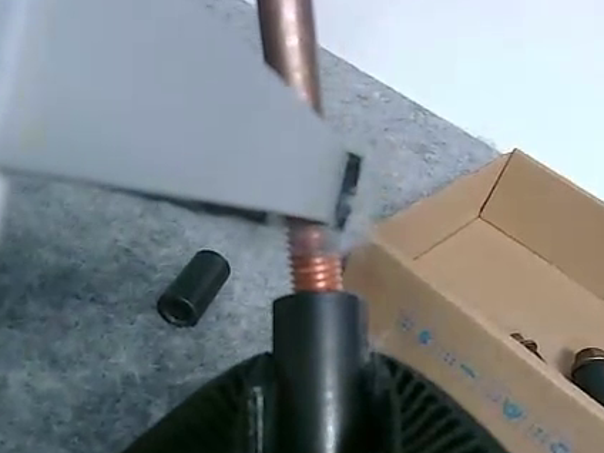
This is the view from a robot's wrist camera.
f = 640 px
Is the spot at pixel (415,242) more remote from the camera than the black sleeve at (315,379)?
Yep.
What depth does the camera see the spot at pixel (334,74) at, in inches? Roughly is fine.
21 inches or so.
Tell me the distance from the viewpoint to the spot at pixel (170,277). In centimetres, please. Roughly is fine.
29 centimetres or so.
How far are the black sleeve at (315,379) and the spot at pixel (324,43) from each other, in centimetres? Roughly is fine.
They're about 46 centimetres apart.
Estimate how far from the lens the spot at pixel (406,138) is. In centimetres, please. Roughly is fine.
Roughly 47 centimetres from the viewpoint.
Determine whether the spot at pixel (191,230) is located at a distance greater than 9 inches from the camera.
Yep.
